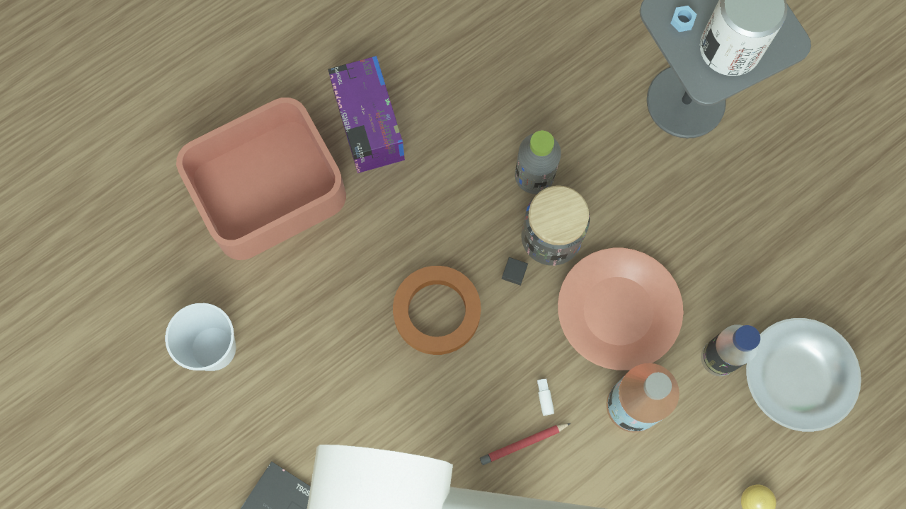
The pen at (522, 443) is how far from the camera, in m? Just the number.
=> 1.42
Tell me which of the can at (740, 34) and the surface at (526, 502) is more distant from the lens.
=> can at (740, 34)
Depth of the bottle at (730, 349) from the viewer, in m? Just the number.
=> 1.34
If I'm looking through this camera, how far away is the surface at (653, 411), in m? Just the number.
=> 1.29
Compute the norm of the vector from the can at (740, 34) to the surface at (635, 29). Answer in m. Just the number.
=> 0.38
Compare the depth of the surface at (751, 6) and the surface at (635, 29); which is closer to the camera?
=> surface at (751, 6)
